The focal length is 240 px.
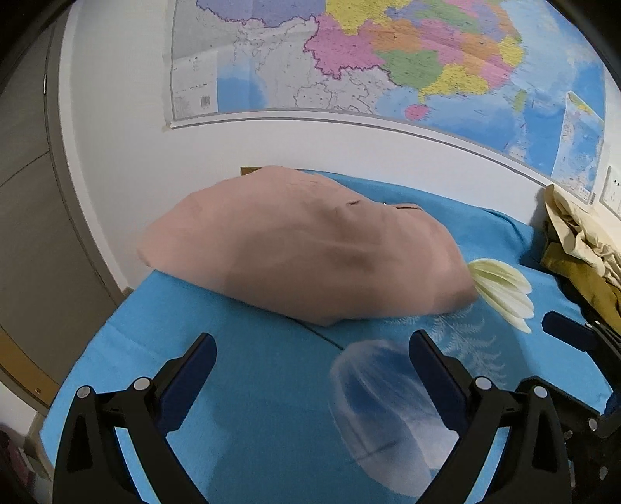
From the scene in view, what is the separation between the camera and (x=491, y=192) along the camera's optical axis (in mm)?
319

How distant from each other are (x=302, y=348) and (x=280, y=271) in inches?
2.81

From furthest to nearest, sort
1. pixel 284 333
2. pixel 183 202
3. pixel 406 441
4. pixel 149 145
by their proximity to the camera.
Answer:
pixel 149 145 > pixel 183 202 > pixel 284 333 > pixel 406 441

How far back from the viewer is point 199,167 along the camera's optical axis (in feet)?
1.539

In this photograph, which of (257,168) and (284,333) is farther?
(257,168)

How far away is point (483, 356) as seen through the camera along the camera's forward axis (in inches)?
7.21

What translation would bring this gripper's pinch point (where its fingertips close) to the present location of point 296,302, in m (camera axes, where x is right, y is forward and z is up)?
(-0.015, 0.079, 0.004)

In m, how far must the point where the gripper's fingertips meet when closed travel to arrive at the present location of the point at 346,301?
0.081

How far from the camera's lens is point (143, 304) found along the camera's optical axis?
0.691ft

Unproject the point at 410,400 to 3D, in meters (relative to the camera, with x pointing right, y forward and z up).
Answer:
(0.077, 0.157, -0.106)

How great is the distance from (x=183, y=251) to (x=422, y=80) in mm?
414

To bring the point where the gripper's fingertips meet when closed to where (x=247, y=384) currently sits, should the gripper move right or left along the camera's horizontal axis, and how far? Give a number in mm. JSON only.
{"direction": "left", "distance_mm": 52}

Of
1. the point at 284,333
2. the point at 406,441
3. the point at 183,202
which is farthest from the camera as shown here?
the point at 183,202

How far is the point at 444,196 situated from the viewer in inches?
14.18

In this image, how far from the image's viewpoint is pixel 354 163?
378mm

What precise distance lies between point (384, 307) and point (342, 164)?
0.915 feet

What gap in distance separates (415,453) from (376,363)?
8.6cm

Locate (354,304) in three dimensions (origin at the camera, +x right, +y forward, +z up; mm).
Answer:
(36, 207, -33)

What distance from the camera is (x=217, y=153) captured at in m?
0.436

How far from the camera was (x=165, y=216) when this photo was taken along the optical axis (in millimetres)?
301

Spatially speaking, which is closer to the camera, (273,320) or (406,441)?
(406,441)

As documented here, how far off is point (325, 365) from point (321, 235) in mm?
127

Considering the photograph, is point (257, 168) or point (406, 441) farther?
point (257, 168)

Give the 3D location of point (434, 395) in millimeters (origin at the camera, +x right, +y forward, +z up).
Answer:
(50, 80, -53)

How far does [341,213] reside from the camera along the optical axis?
0.261 metres

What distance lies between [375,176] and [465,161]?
16.2 cm

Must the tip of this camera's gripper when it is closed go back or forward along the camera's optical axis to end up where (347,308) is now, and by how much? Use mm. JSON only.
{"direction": "forward", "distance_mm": 76}
